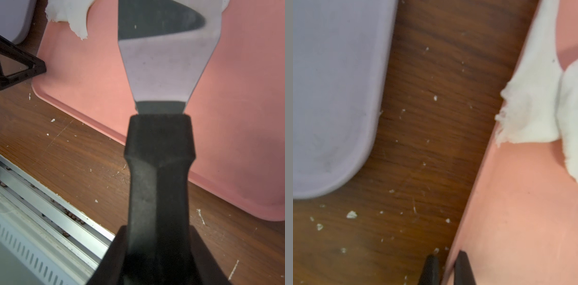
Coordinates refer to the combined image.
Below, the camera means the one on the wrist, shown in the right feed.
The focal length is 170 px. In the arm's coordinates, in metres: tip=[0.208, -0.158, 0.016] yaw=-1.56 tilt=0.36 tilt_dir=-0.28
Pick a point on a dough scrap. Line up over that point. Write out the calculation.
Dough scrap: pixel (575, 106)
Where the gripper would land: (435, 252)
Error right in the picture ≈ 0.067 m
Error up in the picture ≈ 0.074 m
Picture right, in the arm's axes = (cos(yaw), sin(yaw)) = (cos(-1.56), sin(-1.56)) = (0.011, -1.000)
Picture up, in the arm's axes = (-sin(yaw), cos(yaw)) = (1.000, 0.011)
Move = error right * picture right + error up * picture up = 0.067 * (0.011, -1.000) + 0.074 * (1.000, 0.011) = (0.075, -0.066) m
Target = tip + move = (0.208, -0.158) + (0.075, -0.066) = (0.283, -0.224) m
Distance to move = sqrt(0.075^2 + (-0.066)^2) = 0.100 m
Lined up before the move (within 0.02 m)? 0.100 >= 0.02, so no
